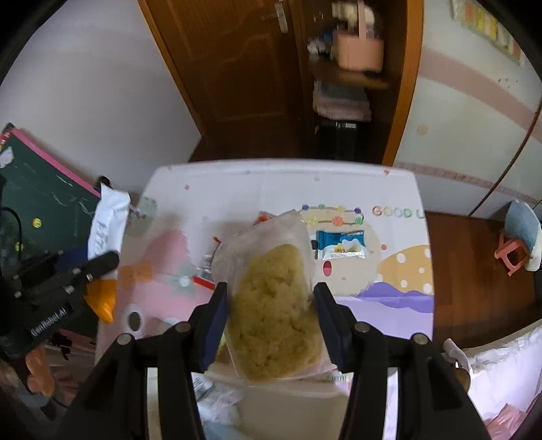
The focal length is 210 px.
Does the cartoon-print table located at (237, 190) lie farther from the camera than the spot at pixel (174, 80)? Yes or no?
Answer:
no
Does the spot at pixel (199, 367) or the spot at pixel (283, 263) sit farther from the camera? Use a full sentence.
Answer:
Seen from the camera, of the spot at pixel (199, 367) and the spot at pixel (283, 263) the further one is the spot at pixel (283, 263).
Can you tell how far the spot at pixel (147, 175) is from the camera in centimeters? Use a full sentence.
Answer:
The spot at pixel (147, 175) lies at roughly 102.8 cm from the camera.
